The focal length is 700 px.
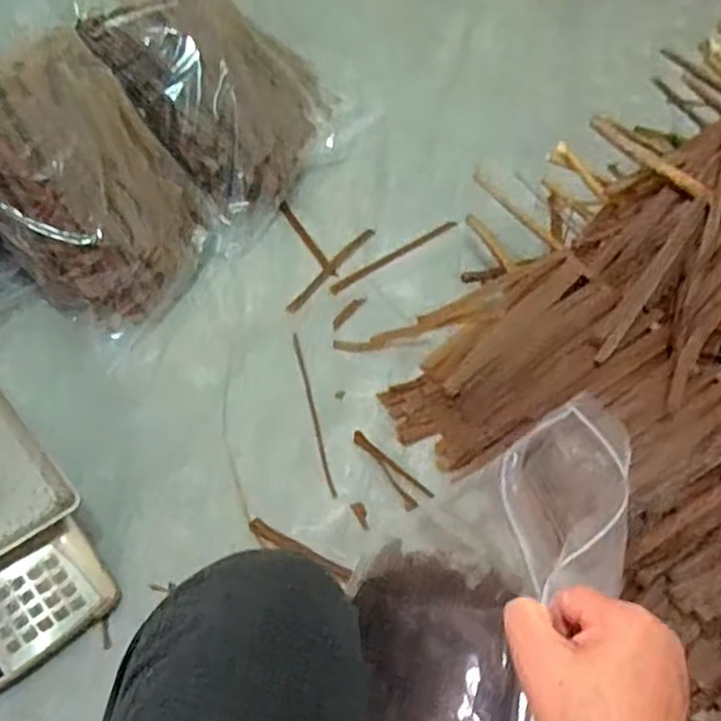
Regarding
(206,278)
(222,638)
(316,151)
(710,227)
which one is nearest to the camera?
(222,638)

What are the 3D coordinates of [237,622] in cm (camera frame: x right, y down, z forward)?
(-7.7, 16.3, 41.5)

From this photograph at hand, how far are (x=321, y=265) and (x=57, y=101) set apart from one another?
483mm

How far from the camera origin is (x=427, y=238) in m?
1.32

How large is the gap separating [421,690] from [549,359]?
27.24 inches

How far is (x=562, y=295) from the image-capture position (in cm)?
115.5

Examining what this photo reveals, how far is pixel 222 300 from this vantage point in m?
1.19

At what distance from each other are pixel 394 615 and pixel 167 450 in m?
0.58

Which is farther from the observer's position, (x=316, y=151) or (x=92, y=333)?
(x=316, y=151)

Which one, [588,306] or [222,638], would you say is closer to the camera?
[222,638]

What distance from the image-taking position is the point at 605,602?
0.35 metres

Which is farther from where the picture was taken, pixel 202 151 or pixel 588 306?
pixel 202 151

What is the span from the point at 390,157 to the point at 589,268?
0.50 metres

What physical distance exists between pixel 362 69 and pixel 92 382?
1069mm

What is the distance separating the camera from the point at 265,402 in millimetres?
1066

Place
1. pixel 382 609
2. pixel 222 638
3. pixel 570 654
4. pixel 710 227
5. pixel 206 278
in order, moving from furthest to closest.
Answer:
pixel 206 278 → pixel 710 227 → pixel 382 609 → pixel 222 638 → pixel 570 654

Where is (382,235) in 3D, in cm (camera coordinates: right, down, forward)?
(3.6, -22.2, 133.3)

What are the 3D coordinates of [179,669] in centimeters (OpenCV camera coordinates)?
(-11.1, 19.0, 40.3)

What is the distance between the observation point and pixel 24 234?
3.452ft

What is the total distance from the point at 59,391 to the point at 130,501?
0.24 metres

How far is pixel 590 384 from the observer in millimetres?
1047

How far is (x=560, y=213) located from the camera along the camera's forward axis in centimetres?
126.6

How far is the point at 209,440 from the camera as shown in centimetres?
101.5
